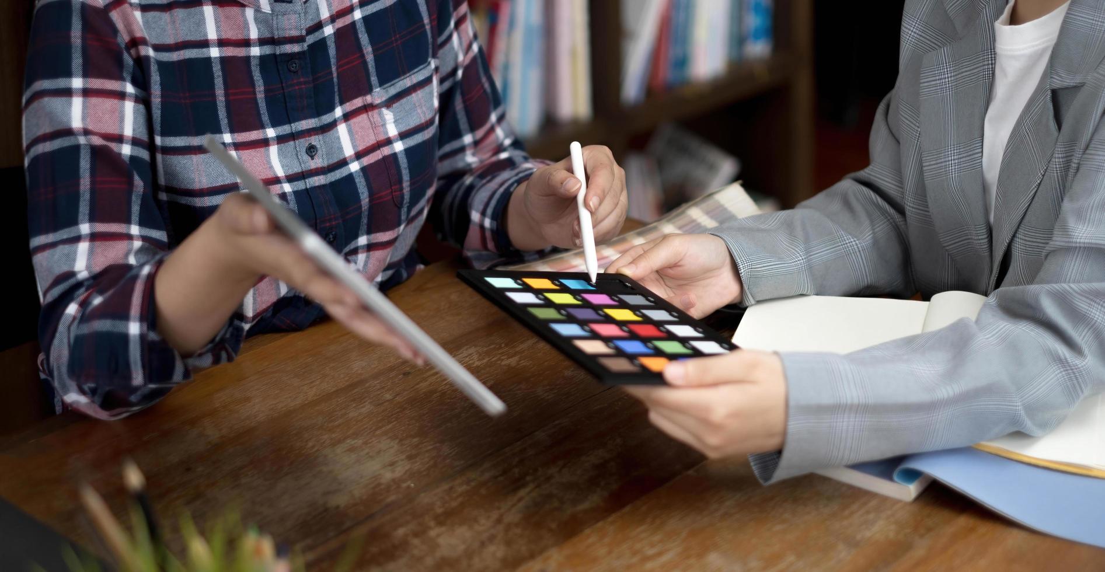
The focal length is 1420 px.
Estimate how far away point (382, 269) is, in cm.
138.1
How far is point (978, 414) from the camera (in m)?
0.986
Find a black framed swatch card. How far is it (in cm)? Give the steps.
Pixel: (600, 320)
Edges: (459, 276), (728, 351)
Size in pixels = sqrt((728 - 459)^2 + (351 - 276)^2) = 279 px
True size: about 20.3 cm
Depth = focal length * true size / size in pixels = 1420 * 20.3 / 279 = 103.3 cm
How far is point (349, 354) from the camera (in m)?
1.185
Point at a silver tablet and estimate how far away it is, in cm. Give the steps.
Pixel: (358, 283)
Edges: (204, 142), (499, 413)
Size in pixels = sqrt((499 - 204)^2 + (413 - 142)^2) = 401 px
True size: about 24.1 cm
Depth = focal length * true size / size in pixels = 1420 * 24.1 / 401 = 85.3 cm
